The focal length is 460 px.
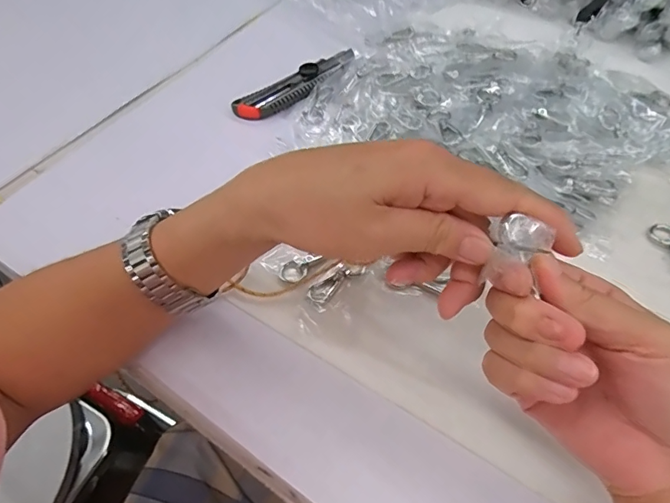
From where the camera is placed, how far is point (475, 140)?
1.279ft

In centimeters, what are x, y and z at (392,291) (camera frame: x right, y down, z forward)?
(4.5, 3.1, 35.5)

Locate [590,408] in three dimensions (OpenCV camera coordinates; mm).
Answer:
(131, 81, 235)

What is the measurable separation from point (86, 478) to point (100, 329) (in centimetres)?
39.3

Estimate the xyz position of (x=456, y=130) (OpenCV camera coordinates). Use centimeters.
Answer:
(10.9, -10.9, 41.0)

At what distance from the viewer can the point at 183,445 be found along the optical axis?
1.565 ft

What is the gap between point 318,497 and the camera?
0.311 meters

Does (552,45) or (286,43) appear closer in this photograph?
(552,45)

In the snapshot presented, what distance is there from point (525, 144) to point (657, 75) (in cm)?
23.6

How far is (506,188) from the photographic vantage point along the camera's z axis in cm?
22.9

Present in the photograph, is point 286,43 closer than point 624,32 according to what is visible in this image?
No

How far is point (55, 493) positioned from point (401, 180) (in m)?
0.553

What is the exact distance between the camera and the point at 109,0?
102.8cm

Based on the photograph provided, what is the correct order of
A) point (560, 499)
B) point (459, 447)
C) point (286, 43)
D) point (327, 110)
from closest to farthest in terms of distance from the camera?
point (560, 499), point (459, 447), point (327, 110), point (286, 43)

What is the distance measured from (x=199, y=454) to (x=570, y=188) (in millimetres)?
426

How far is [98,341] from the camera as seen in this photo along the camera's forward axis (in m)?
0.290

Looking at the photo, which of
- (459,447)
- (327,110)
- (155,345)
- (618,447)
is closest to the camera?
(618,447)

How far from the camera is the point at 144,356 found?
337 mm

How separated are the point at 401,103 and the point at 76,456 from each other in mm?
550

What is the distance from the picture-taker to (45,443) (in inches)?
20.30

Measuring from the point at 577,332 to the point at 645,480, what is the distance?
0.080 meters

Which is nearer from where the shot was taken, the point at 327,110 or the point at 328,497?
the point at 328,497

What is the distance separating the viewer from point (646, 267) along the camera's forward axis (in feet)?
1.194
